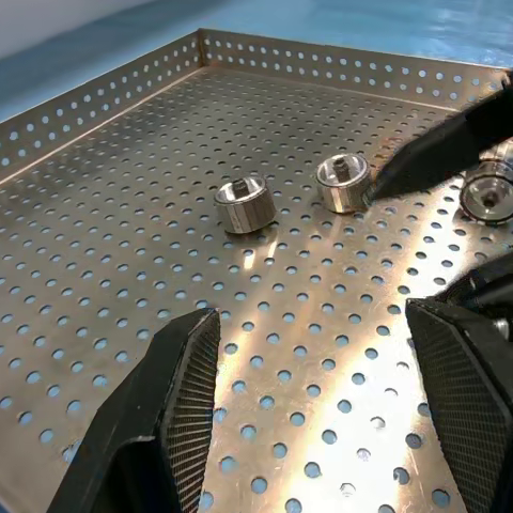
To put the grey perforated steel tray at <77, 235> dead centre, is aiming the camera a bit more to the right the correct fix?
No
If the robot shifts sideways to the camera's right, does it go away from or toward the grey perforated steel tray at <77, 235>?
Away from
